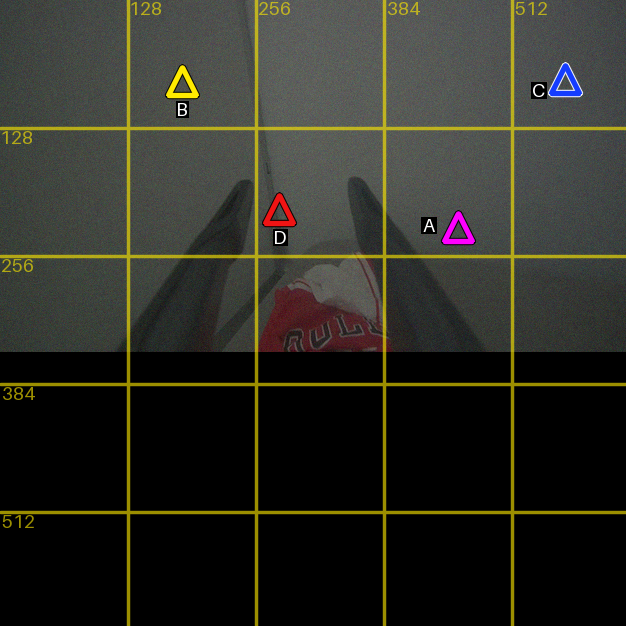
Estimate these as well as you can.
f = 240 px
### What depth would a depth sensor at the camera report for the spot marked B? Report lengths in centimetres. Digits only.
52.8

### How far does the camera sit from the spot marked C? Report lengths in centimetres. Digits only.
42.3

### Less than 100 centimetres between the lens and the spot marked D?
yes

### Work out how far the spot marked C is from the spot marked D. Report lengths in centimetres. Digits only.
80.3

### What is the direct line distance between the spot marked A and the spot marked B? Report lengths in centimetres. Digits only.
74.4

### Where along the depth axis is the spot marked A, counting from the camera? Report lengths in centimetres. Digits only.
58.6

